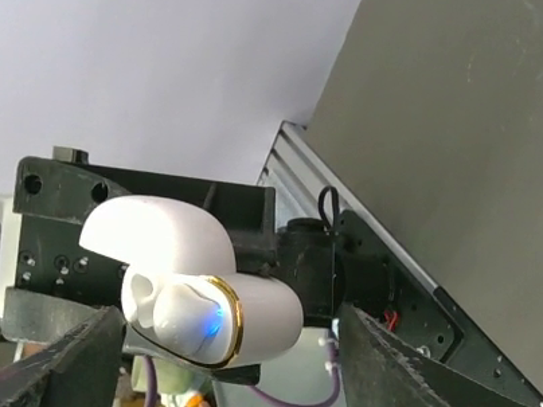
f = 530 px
Operator: How far does the white earbud at 175,312 lie from the point of view of this shot?
A) 56 cm
B) 20 cm
C) 33 cm
D) 12 cm
Robot: D) 12 cm
Operator: What is the distance between the camera and the case at 265,310?
A) 5 cm
B) 12 cm
C) 8 cm
D) 19 cm
Robot: B) 12 cm
Operator: To grab the white earbud at 175,312, do I steer left or right?
A) left
B) right
Robot: A) left
